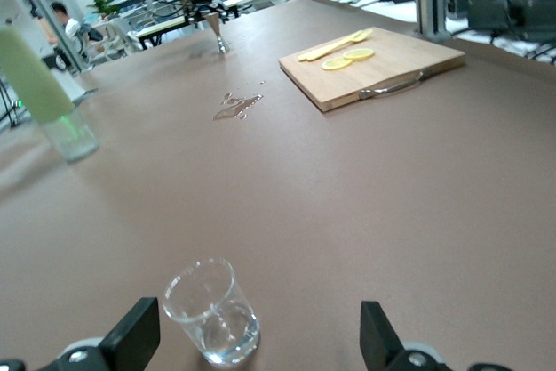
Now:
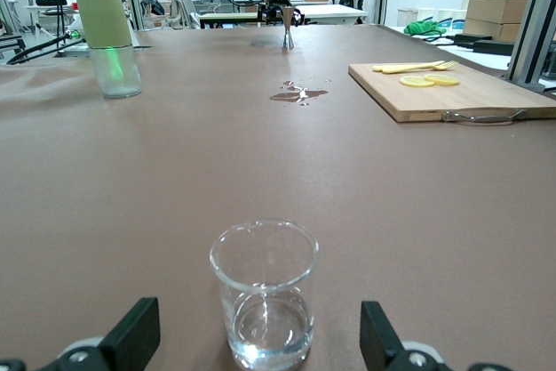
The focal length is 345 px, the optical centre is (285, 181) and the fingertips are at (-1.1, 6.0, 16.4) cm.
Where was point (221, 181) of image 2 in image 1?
[184, 218]
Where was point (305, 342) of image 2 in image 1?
[252, 332]
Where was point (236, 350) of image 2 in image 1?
[208, 357]
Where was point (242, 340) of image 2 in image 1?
[210, 349]
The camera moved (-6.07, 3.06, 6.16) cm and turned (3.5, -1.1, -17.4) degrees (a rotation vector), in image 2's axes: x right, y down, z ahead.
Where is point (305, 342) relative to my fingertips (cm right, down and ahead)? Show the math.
Same point in image 1: (252, 332)
Lens distortion: small
Corrected for the turn = (252, 332) rotated by (-3.5, 1.1, 17.4) degrees = (210, 341)
Disparity in x = 210 - 305 = -95 px
Pixels from centre = 210 - 285 = -75 px
Depth = (focal length * move right - pixels from centre * move ahead) / disparity = (345 * (-6.07) - (-75) * 6.16) / (-95) = (-2094.15 - (-462)) / (-95) = -1632.15 / (-95) = 17.2 cm
Right of the camera = (x - centre x) * depth / focal length = (305 - 285) * 17.2 / 345 = 1.0 cm
Down from the camera = (y - centre y) * depth / focal length = (342 - 181) * 17.2 / 345 = 8.0 cm
From the fingertips = (right, down, depth) - fingertips = (1.0, 8.0, 17.2) - (-1.1, 6.0, 16.4) = (2.1, 2.0, 0.8) cm
Between the fingers? no
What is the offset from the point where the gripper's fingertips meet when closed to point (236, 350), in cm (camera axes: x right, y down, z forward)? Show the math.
Same point in image 1: (208, 357)
Lens distortion: small
Corrected for the turn = (208, 357) rotated by (-3.5, 1.1, 17.4) degrees = (159, 352)
Disparity in x = 159 - 236 = -77 px
Pixels from centre = 159 - 285 = -126 px
Depth = (focal length * move right - pixels from centre * move ahead) / disparity = (345 * (-6.07) - (-126) * 6.16) / (-77) = (-2094.15 - (-776.16)) / (-77) = -1317.99 / (-77) = 17.1 cm
Right of the camera = (x - centre x) * depth / focal length = (236 - 285) * 17.1 / 345 = -2.4 cm
Down from the camera = (y - centre y) * depth / focal length = (350 - 181) * 17.1 / 345 = 8.4 cm
From the fingertips = (right, down, depth) - fingertips = (-2.4, 8.4, 17.1) - (-1.1, 6.0, 16.4) = (-1.3, 2.4, 0.7) cm
Between the fingers? no
